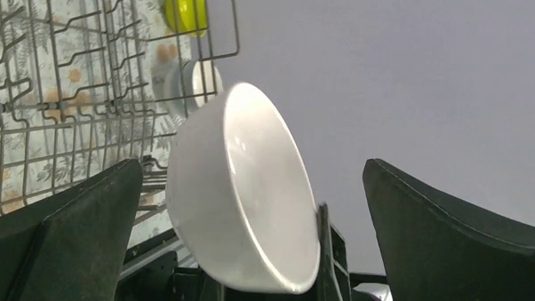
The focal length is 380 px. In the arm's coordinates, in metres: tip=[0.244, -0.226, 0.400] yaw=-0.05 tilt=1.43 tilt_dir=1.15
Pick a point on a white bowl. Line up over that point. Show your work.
White bowl: at (219, 175)
Going straight down, the gripper lands at: (222, 160)
Gap right in the image ≈ 0.005 m
Gap up in the image ≈ -0.005 m
Image right, in the arm's axes = (cos(yaw), sin(yaw)) = (cos(-0.05), sin(-0.05)) = (0.999, -0.050)
Image up, in the arm's axes = (-sin(yaw), cos(yaw)) = (0.050, 0.999)
Move = gap right * image right + gap up * image up = 0.005 * (0.999, -0.050) + (-0.005) * (0.050, 0.999) = (0.005, -0.005) m
Target = tip + move = (0.244, -0.226) + (0.005, -0.005) = (0.249, -0.231) m
Length of the move = sqrt(0.005^2 + (-0.005)^2) = 0.007 m
Already lined up (within 0.02 m)? 0.007 < 0.02, so yes
